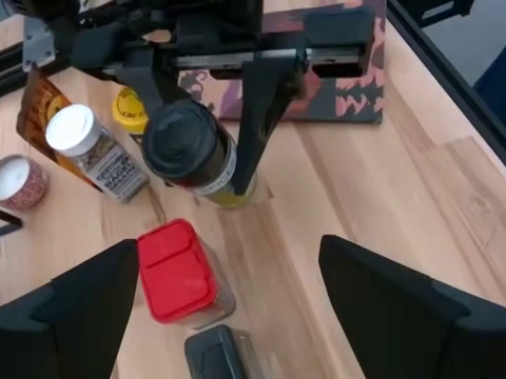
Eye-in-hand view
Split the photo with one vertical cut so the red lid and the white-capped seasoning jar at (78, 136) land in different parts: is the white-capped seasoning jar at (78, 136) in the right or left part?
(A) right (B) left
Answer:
(B)
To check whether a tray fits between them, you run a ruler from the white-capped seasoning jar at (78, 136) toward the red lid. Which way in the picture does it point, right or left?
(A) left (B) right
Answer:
(B)
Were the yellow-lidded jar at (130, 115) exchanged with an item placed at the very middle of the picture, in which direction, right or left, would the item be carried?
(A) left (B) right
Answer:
(A)
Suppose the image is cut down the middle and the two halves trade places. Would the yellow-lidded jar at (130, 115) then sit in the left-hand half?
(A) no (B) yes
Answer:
(A)
